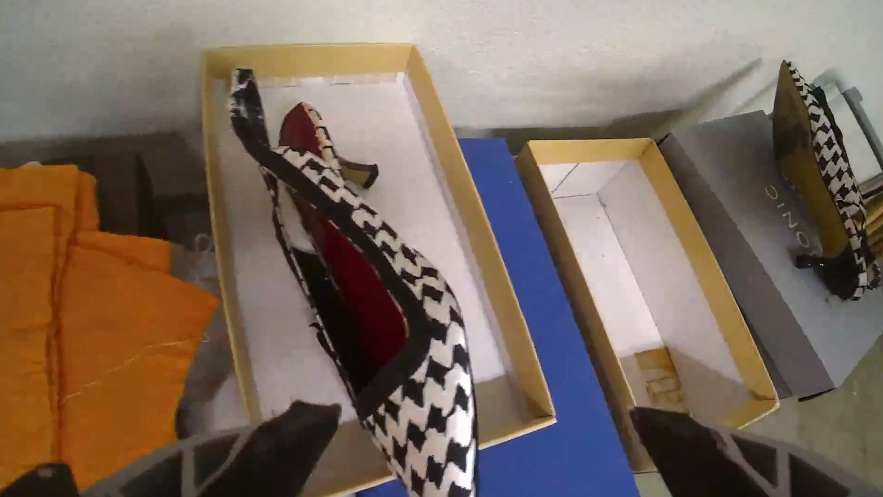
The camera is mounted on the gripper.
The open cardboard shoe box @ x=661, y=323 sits 0.466m from the camera.
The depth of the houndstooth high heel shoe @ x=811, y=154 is 0.391m.
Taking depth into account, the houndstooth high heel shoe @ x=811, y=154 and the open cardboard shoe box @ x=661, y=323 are 0.215m apart.
